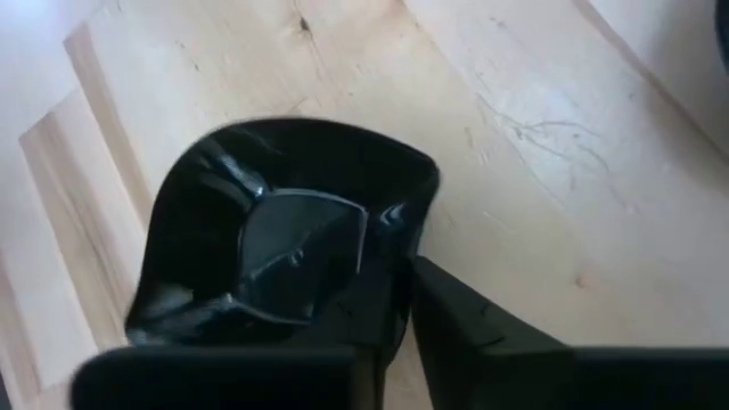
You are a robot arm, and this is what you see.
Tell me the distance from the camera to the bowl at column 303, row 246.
Roughly 4.4 inches from the viewpoint.
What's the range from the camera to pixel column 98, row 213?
6.6 inches.
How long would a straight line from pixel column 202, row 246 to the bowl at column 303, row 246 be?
Looks like 1.3 inches.
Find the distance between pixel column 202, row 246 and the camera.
The camera is 4.6 inches from pixel column 202, row 246.
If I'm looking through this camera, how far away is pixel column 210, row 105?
About 5.9 inches.
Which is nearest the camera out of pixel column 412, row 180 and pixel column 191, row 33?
Going with pixel column 412, row 180.
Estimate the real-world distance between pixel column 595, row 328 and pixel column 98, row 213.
approx 7.9 inches
